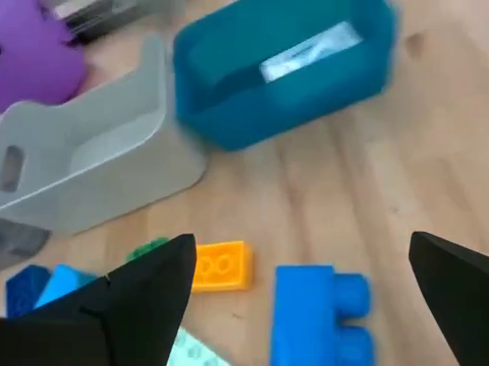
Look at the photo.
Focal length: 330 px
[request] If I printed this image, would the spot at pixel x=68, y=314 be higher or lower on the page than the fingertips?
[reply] The spot at pixel x=68, y=314 is lower in the image.
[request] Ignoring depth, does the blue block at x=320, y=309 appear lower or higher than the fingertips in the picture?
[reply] The blue block at x=320, y=309 is lower in the picture.
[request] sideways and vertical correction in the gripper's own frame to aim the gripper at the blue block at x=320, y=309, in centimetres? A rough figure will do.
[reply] It's 2 cm right and 8 cm down in the gripper's frame.
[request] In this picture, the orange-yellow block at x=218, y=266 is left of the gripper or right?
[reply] Confirmed: left.
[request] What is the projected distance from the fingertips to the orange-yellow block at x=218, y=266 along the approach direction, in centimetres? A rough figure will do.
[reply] 12 cm from the fingertips.
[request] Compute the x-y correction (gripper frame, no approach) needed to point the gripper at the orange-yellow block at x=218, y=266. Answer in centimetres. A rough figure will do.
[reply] You'd move 5 cm left and 9 cm down.
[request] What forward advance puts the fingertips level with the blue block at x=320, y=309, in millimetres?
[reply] Close to 66 mm.
